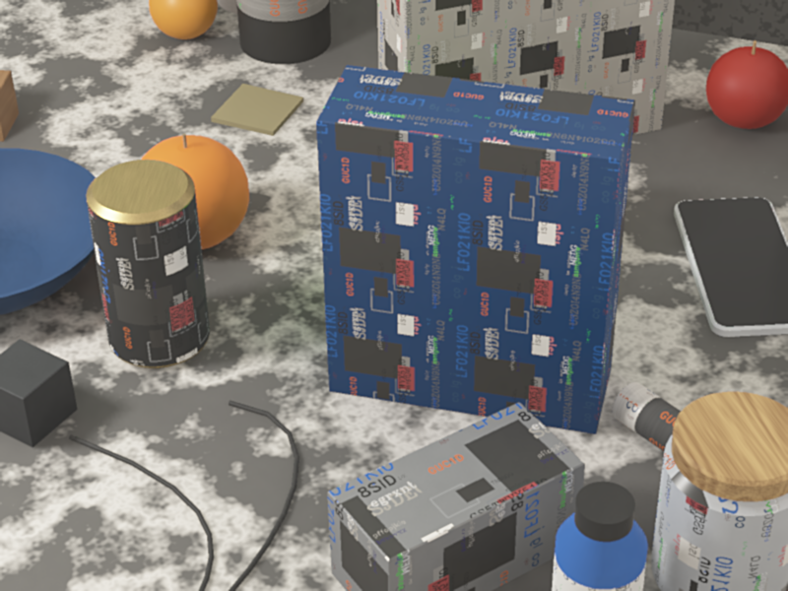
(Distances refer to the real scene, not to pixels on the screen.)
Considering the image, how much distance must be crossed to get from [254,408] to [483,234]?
19.4cm

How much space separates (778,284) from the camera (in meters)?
1.127

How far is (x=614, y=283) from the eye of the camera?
0.989 metres

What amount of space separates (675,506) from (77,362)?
1.353ft

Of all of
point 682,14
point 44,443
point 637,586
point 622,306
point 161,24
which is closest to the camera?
point 637,586

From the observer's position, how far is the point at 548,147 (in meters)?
0.910

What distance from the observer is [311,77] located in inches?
53.41

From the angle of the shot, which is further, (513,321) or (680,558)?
(513,321)

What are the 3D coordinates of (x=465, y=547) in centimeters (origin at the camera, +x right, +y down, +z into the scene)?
(3.8, 13.3, 89.3)

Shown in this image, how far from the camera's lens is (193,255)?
104.2 cm

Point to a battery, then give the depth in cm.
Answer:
(645, 414), 100.8 cm

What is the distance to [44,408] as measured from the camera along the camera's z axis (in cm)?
102.0

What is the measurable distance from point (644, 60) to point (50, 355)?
49.6cm

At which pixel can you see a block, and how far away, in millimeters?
(33, 392), 1005 millimeters

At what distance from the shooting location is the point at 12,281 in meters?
1.146

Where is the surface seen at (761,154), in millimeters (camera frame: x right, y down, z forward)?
(275, -106, 1263)

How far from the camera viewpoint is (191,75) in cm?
136.1

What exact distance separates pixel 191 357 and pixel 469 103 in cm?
26.4

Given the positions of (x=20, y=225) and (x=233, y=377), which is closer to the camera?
(x=233, y=377)
